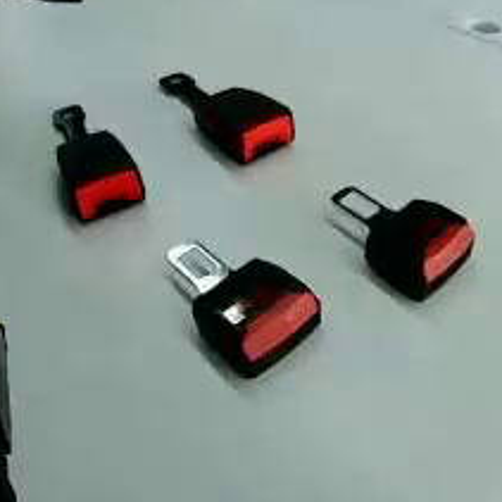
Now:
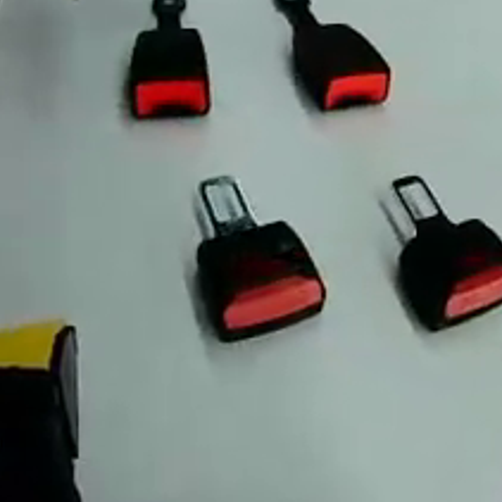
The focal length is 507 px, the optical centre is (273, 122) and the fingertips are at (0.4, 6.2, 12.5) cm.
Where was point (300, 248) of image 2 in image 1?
[284, 273]
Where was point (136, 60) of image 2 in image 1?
[65, 170]
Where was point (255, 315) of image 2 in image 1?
[269, 341]
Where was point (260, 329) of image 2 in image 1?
[277, 353]
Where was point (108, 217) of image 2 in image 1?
[94, 311]
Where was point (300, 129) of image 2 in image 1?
[229, 186]
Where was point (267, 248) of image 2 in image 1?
[256, 282]
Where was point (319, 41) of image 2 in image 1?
[218, 108]
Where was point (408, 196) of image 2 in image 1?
[349, 204]
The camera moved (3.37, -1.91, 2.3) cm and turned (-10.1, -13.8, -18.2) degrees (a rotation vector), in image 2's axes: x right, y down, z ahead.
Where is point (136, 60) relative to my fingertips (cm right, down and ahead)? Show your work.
Same point in image 1: (65, 170)
Lens distortion: too large to triangulate
Depth ≈ 31.7 cm
Right of the camera ≈ -8.8 cm
Down from the camera ≈ -4.0 cm
From the fingertips = (right, down, depth) - fingertips = (-8.8, -4.0, 31.7) - (0.4, 6.2, 12.5) = (-9.2, -10.2, 19.2) cm
If I closed now, would that point be between the fingertips? no
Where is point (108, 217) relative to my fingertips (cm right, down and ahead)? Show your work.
Same point in image 1: (94, 311)
Lens distortion: too large to triangulate
Depth ≈ 25.8 cm
Right of the camera ≈ -8.8 cm
Down from the camera ≈ 5.1 cm
From the fingertips = (right, down, depth) - fingertips = (-8.8, 5.1, 25.8) - (0.4, 6.2, 12.5) = (-9.2, -1.1, 13.3) cm
If I closed now, would that point be between the fingertips? no
